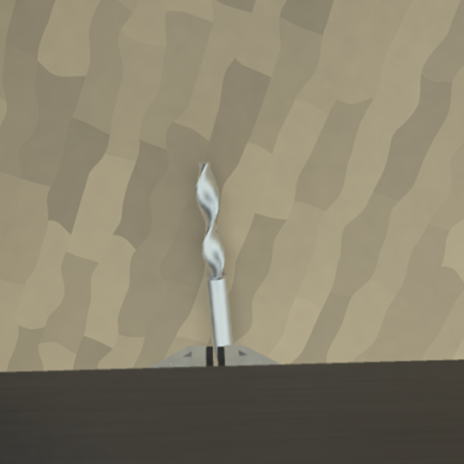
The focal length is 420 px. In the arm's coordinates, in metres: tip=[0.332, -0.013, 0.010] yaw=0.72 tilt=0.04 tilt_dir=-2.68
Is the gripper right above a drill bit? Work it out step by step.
Drill bit: pixel (214, 261)
Going straight down, the gripper lands at: (219, 265)
Offset right in the image ≈ -0.002 m
Offset up in the image ≈ 0.002 m
Image right, in the arm's axes = (cos(yaw), sin(yaw)) = (cos(0.72), sin(0.72)) = (0.752, 0.659)
Image up, in the arm's axes = (-sin(yaw), cos(yaw)) = (-0.659, 0.752)
Move = offset right · image right + offset up · image up = -0.002 · (0.752, 0.659) + 0.002 · (-0.659, 0.752) = (-0.003, 0.000) m
New position = tip + move = (0.332, -0.013) + (-0.003, 0.000) = (0.329, -0.013) m
Distance to move = √((-0.003)² + 0.000²) = 0.003 m
Lined up (within 0.02 m)? 0.003 < 0.02, so yes
